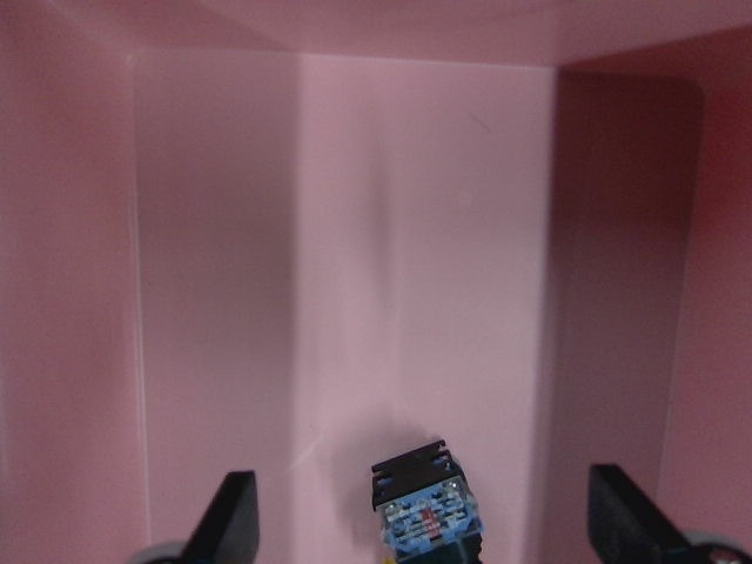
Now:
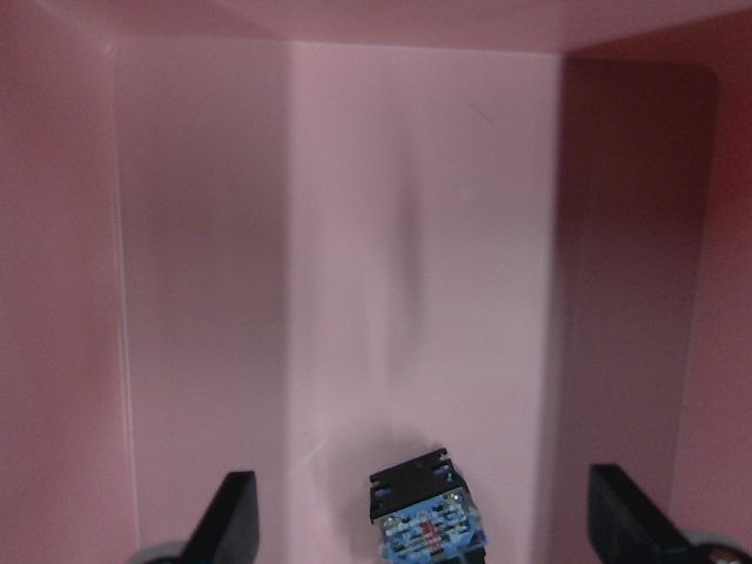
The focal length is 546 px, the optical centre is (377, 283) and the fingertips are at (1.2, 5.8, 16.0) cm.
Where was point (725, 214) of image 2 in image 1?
[709, 217]
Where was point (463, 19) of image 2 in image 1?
[465, 36]
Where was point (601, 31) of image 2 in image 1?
[593, 47]
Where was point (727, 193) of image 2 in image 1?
[711, 197]
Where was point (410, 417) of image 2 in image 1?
[410, 411]
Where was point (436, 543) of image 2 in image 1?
[435, 529]
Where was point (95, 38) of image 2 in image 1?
[117, 48]
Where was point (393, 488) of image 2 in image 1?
[393, 477]
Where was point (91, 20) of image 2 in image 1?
[113, 31]
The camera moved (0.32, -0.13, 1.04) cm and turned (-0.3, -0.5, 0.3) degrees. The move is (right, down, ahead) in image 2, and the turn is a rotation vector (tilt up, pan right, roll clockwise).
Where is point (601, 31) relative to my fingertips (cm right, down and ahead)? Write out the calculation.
Match in image 1: (593, 47)
Lens distortion: small
Without the rotation = (593, 47) rotated by (0.3, 0.5, -0.3) degrees = (598, 42)
Disparity in y = 42 - 31 = 11 px
Pixels from centre = 42 - 283 = -241 px
Depth = (focal length * move down - pixels from centre * move ahead) / disparity = (546 * (-0.13) - (-241) * 1.04) / 11 = (-70.98 - (-250.64)) / 11 = 179.66 / 11 = 16.3 cm
Right of the camera = (x - centre x) * depth / focal length = (601 - 377) * 16.3 / 546 = 6.7 cm
Down from the camera = (y - centre y) * depth / focal length = (31 - 283) * 16.3 / 546 = -7.5 cm
Offset = (right, down, depth) - fingertips = (6.7, -7.5, 16.3) - (1.2, 5.8, 16.0) = (5.5, -13.3, 0.3) cm
If I closed now, would that point be between the fingertips? no
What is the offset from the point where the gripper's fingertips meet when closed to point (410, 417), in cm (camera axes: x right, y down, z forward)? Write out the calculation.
Match in image 1: (410, 411)
Lens distortion: small
Without the rotation = (410, 411) rotated by (0.3, 0.5, -0.3) degrees = (415, 408)
Disparity in y = 408 - 417 = -9 px, too small to triangulate
Depth ~ 21.0 cm
Right of the camera = (x - centre x) * depth / focal length = (410 - 377) * 21.0 / 546 = 1.3 cm
Down from the camera = (y - centre y) * depth / focal length = (417 - 283) * 21.0 / 546 = 5.2 cm
Offset = (right, down, depth) - fingertips = (1.3, 5.2, 21.0) - (1.2, 5.8, 16.0) = (0.1, -0.6, 5.0) cm
If I closed now, would that point be between the fingertips? no
